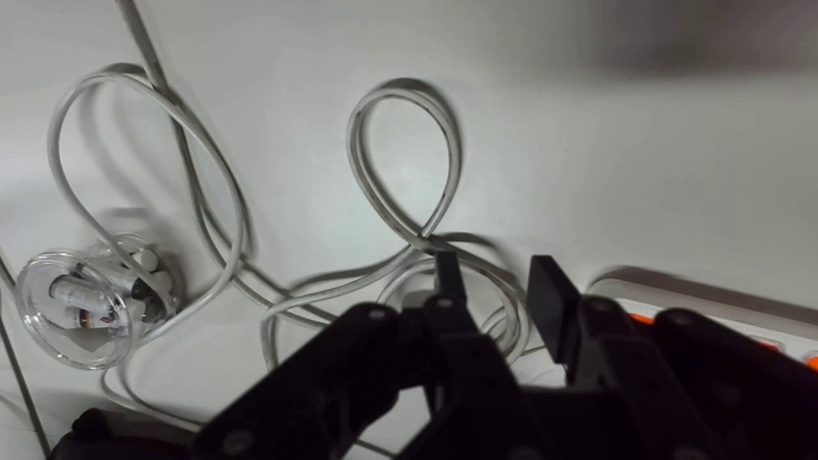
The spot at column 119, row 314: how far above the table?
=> 5.2 cm
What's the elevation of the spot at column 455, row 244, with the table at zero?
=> 0.0 cm
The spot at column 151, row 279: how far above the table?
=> 2.5 cm
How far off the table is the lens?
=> 37.1 cm
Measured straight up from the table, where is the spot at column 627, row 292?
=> 2.8 cm
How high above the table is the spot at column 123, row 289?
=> 4.6 cm
